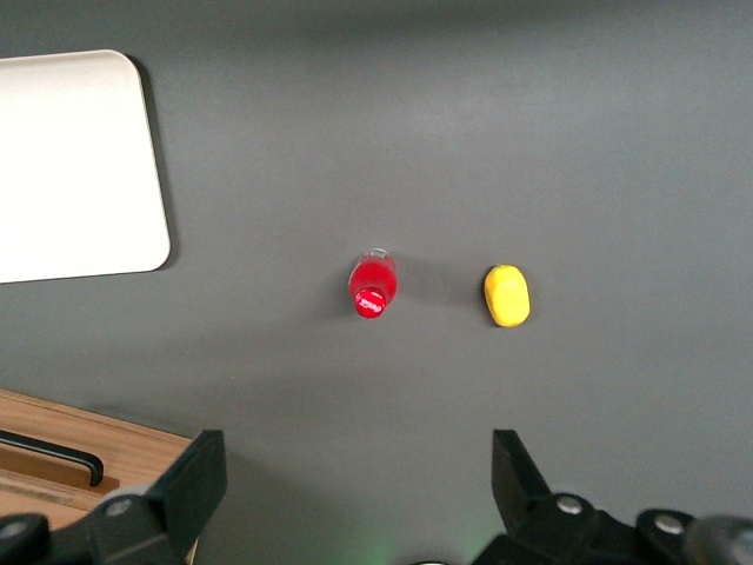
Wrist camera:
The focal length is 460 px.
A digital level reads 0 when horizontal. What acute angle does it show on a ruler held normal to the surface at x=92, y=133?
about 90°
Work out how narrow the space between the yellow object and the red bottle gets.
about 4.7 inches
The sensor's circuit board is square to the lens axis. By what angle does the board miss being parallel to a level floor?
about 11°
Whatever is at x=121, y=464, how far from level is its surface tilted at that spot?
about 87°
